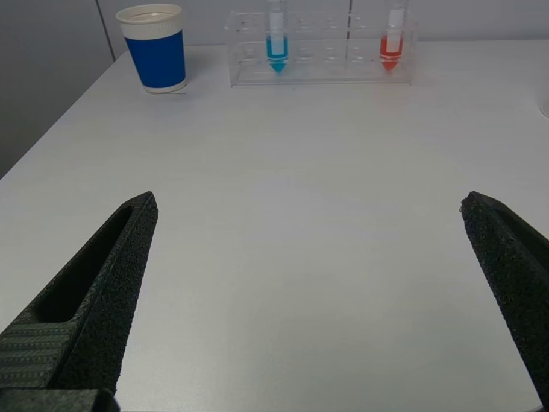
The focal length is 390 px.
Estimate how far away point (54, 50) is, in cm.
67.7
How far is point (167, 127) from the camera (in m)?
0.437
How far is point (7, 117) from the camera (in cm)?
77.3
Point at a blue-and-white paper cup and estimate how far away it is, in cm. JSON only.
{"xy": [150, 22], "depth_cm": 44.4}
